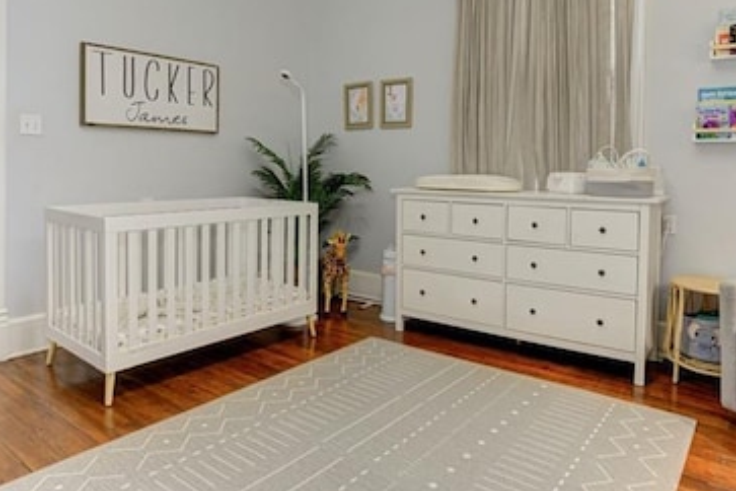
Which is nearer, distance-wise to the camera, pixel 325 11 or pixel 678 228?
pixel 678 228

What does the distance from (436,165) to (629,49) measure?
142 cm

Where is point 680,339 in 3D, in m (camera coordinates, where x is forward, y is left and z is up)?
(2.82, -1.52, -0.44)

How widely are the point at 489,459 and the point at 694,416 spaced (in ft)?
3.35

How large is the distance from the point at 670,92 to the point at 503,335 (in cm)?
160

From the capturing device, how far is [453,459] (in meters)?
2.06

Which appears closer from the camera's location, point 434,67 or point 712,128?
point 712,128

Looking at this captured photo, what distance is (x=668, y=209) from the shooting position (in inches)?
120

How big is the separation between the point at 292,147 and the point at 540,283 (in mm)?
2308

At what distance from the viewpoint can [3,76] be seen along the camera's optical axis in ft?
8.85

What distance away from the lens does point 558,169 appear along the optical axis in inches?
128

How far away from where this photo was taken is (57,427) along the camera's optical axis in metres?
2.24

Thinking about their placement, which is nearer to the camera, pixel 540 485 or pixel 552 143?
pixel 540 485

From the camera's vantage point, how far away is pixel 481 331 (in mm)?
3314

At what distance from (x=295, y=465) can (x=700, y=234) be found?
2.38 meters

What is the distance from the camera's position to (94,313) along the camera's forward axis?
2503mm

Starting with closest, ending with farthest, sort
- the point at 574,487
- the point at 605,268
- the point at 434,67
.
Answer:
1. the point at 574,487
2. the point at 605,268
3. the point at 434,67

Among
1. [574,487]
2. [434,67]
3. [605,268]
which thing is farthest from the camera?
[434,67]

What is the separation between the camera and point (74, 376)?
9.05ft

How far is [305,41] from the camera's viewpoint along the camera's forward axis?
4.37 metres

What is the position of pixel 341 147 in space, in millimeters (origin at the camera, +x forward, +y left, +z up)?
(4382, 216, 810)

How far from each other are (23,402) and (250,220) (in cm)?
129

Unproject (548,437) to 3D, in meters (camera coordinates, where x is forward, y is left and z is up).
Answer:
(2.22, -0.68, -0.71)
